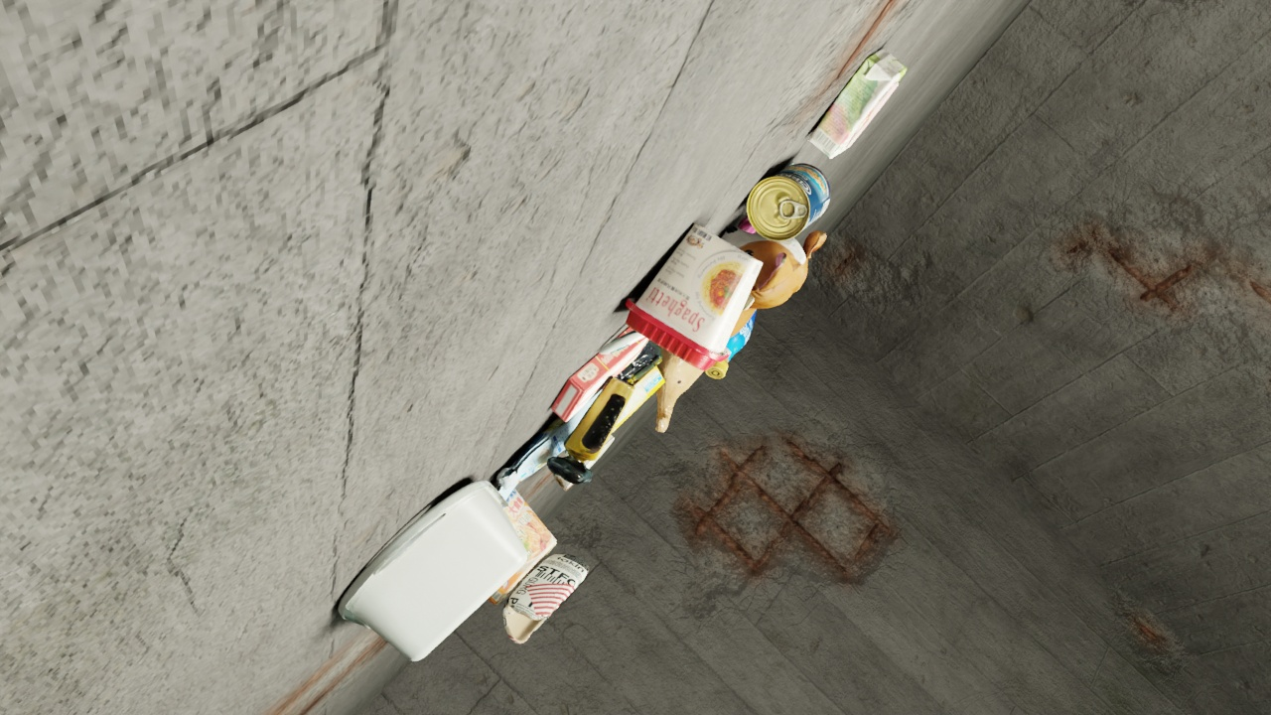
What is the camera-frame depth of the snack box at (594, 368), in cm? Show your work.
Edges: (553, 414), (639, 333)
True size across the view ≈ 14.2 cm
Size in the image = √((639 − 553)² + (414 − 333)²) = 118 px
Focal length ≈ 910 px
Depth = focal length × true size / size in the image = 910 × 14.2 / 118 = 109.5 cm
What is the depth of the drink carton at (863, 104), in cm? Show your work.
Edges: (893, 56), (821, 152)
True size across the view ≈ 13.9 cm
Size in the image = √((893 − 821)² + (152 − 56)²) = 120 px
Depth = focal length × true size / size in the image = 910 × 13.9 / 120 = 105.4 cm
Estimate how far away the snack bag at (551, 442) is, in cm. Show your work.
Edges: (496, 484), (595, 397)
True size across the view ≈ 17.1 cm
Size in the image = √((595 − 496)² + (484 − 397)²) = 132 px
Depth = focal length × true size / size in the image = 910 × 17.1 / 132 = 117.9 cm
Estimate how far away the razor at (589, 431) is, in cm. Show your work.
Edges: (633, 385), (559, 484)
True size across the view ≈ 15.1 cm
Size in the image = √((633 − 559)² + (484 − 385)²) = 124 px
Depth = focal length × true size / size in the image = 910 × 15.1 / 124 = 110.8 cm
